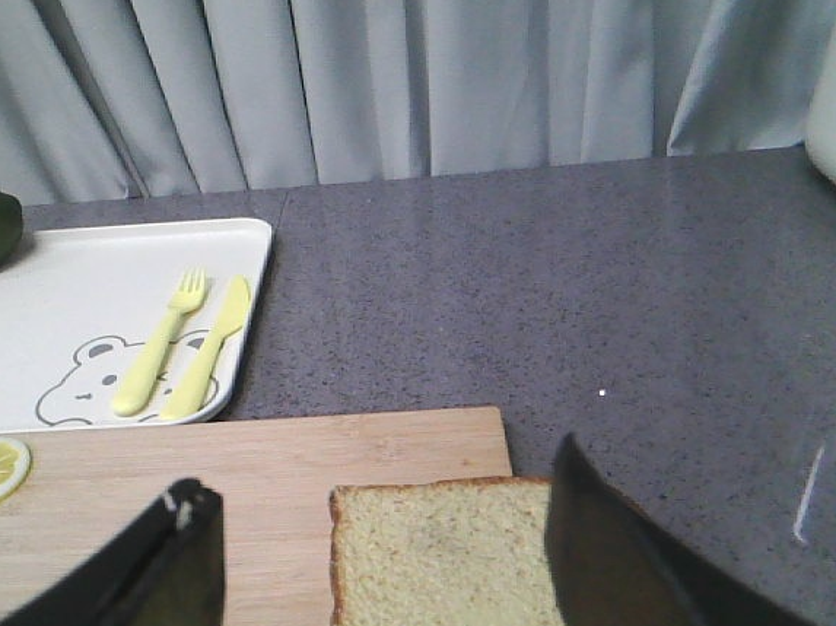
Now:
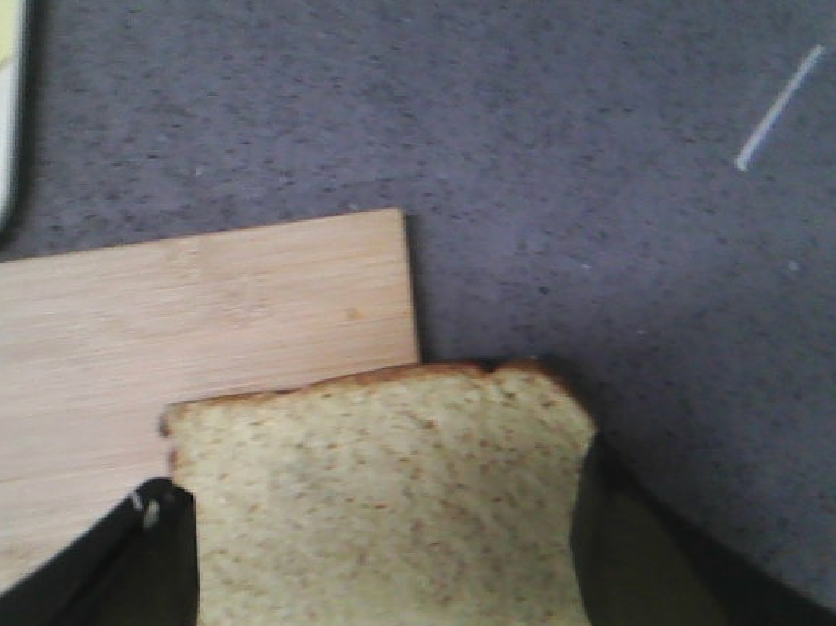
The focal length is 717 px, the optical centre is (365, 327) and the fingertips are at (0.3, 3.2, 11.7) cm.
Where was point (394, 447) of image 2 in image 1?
[500, 522]
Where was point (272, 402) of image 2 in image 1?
[410, 489]
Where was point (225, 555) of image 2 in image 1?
[372, 579]
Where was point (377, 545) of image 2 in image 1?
[489, 581]
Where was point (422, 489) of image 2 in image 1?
[523, 550]
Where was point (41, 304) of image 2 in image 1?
[245, 444]
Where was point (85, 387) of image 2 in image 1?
[272, 492]
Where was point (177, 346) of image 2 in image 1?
[339, 473]
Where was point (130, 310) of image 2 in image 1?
[307, 451]
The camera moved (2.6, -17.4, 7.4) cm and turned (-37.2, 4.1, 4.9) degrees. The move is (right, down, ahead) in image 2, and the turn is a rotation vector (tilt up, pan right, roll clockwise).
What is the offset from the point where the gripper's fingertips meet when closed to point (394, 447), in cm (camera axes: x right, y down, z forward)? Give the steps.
Match in image 1: (500, 522)
Lens distortion: small
With the camera's turn undone = (500, 522) rotated by (37.2, -4.1, -4.9) degrees = (446, 27)
Shift in y = 27 - 447 = -420 px
Pixels from centre = 27 - 327 = -300 px
Depth = (focal length * move down - pixels from centre * move ahead) / shift = (717 * (-17.4) - (-300) * 7.4) / (-420) = (-12475.8 - (-2220)) / (-420) = -10255.8 / (-420) = 24.4 cm
Right of the camera = (x - centre x) * depth / focal length = (394 - 365) * 24.4 / 717 = 1.0 cm
Down from the camera = (y - centre y) * depth / focal length = (447 - 327) * 24.4 / 717 = 4.1 cm
From the fingertips = (right, down, depth) - fingertips = (1.0, 4.1, 24.4) - (0.3, 3.2, 11.7) = (0.7, 0.9, 12.7) cm
Between the fingers? no
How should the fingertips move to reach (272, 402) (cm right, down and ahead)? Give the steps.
Match in image 1: (410, 489)
Lens distortion: small
With the camera's turn undone = (410, 489) rotated by (37.2, -4.1, -4.9) degrees = (351, -1)
Shift in y = -1 - 402 = -403 px
Pixels from centre = -1 - 327 = -328 px
Depth = (focal length * move down - pixels from centre * move ahead) / shift = (717 * (-17.4) - (-328) * 7.4) / (-403) = (-12475.8 - (-2427.2)) / (-403) = -10048.6 / (-403) = 24.9 cm
Right of the camera = (x - centre x) * depth / focal length = (272 - 365) * 24.9 / 717 = -3.2 cm
Down from the camera = (y - centre y) * depth / focal length = (402 - 327) * 24.9 / 717 = 2.6 cm
From the fingertips = (right, down, depth) - fingertips = (-3.2, 2.6, 24.9) - (0.3, 3.2, 11.7) = (-3.5, -0.6, 13.2) cm
Between the fingers? no
